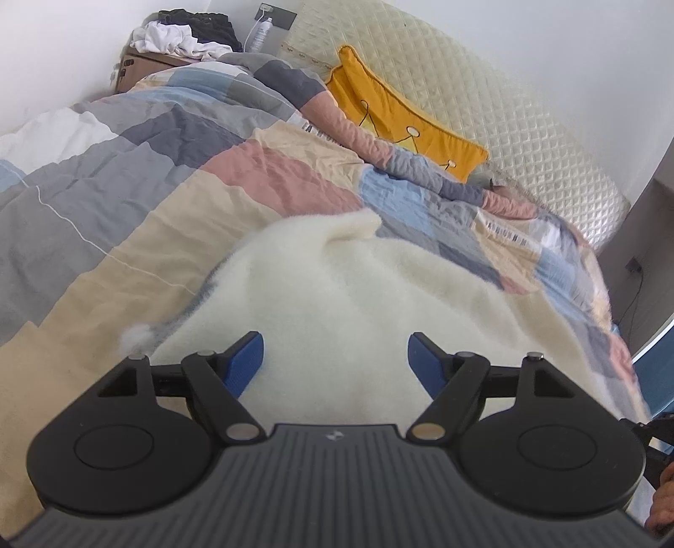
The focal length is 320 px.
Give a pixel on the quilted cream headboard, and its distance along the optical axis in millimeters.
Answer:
[505,109], 1059 millimeters

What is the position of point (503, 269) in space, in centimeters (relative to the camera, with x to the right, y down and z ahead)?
(39.7, 1.0, 69.1)

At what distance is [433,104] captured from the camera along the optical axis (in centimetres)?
109.5

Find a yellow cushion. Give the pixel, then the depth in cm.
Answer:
(404, 117), 100.8 cm

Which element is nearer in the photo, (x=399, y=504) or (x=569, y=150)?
(x=399, y=504)

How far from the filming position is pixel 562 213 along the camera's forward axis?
1.24 m

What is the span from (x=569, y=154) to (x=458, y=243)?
39.99 inches

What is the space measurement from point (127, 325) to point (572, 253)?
1.30 metres

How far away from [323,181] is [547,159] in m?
1.16

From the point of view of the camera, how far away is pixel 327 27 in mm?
989

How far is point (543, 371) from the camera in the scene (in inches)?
3.13

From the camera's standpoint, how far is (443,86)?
3.459 ft

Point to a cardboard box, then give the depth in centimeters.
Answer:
[143,68], 79.6 centimeters

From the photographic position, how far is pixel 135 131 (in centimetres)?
38.9

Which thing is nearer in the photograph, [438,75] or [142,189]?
[142,189]

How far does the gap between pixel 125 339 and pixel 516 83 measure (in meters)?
1.48

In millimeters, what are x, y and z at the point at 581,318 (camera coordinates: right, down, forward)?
(760, 162, 763)

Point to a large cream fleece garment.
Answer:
(357, 295)

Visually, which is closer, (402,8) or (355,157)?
(355,157)

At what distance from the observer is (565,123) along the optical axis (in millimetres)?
1120

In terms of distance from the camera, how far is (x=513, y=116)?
1.07 metres
